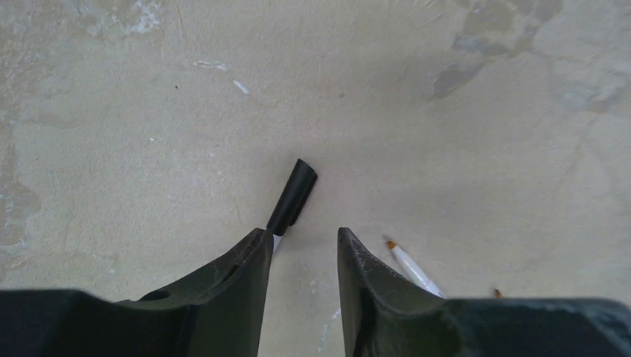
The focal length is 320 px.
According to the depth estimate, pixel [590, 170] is 196 mm from the camera.
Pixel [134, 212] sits 172 mm from the camera.
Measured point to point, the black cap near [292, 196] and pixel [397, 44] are 101 mm apart.
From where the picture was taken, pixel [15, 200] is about 165 mm away.
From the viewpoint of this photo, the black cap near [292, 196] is 174 mm away.
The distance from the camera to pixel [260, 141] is 174 mm.
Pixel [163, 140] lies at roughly 168 mm from the camera.
